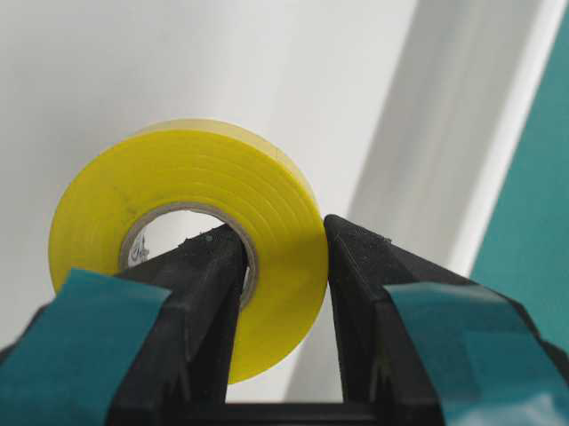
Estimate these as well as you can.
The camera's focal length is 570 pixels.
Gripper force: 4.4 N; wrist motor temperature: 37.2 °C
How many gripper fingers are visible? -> Two gripper fingers are visible.
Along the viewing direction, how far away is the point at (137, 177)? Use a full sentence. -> The picture puts the point at (137, 177) at a depth of 13.4 cm.
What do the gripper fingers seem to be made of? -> Plastic or rubber, by the look of it.
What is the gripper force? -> The gripper force is 4.4 N.
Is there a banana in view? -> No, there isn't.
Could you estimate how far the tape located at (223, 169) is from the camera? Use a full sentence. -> The tape located at (223, 169) has a depth from the camera of 13.4 cm.
